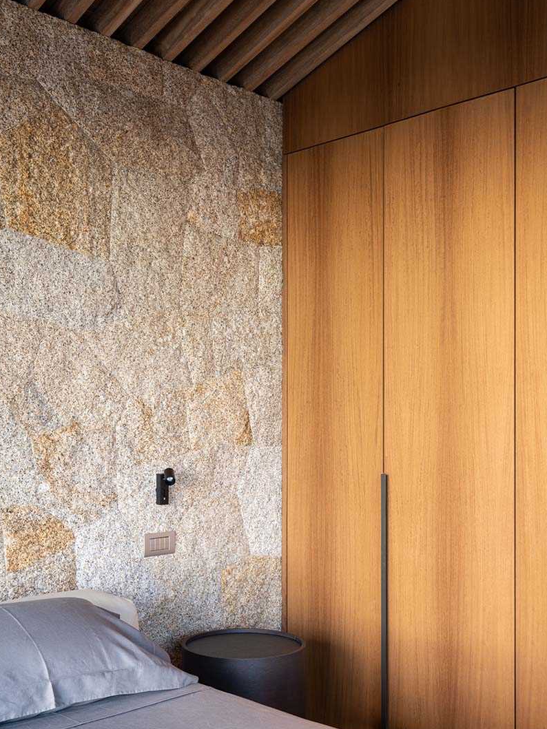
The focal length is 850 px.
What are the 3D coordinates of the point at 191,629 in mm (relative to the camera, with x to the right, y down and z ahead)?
(-296, 954, 3044)

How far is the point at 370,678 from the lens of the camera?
9.86 ft

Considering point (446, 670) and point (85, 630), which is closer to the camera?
point (85, 630)

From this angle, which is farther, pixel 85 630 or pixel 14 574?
pixel 14 574

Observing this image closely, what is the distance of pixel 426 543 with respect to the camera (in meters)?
2.85

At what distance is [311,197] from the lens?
3.30 metres

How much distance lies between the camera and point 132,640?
2285mm

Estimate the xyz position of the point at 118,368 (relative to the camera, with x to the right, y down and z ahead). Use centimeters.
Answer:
(-53, 1, 286)

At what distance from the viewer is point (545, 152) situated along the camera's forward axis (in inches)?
101

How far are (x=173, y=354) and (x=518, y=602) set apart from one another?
142 cm

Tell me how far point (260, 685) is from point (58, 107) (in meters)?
1.96

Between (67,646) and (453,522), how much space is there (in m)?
1.31

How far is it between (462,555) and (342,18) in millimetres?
1941

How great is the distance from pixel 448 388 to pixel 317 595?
990mm

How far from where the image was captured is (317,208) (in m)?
3.27

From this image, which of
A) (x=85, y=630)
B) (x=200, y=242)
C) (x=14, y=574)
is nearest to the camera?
(x=85, y=630)

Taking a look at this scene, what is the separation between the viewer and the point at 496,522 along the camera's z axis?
2663mm

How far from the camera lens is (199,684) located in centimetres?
229

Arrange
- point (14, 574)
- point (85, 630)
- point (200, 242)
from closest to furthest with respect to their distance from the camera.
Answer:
1. point (85, 630)
2. point (14, 574)
3. point (200, 242)

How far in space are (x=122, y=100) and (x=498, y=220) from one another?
133 cm

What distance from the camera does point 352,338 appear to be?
3.12 meters

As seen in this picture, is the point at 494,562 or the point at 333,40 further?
the point at 333,40

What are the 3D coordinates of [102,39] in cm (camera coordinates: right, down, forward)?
(-58, -110, 286)
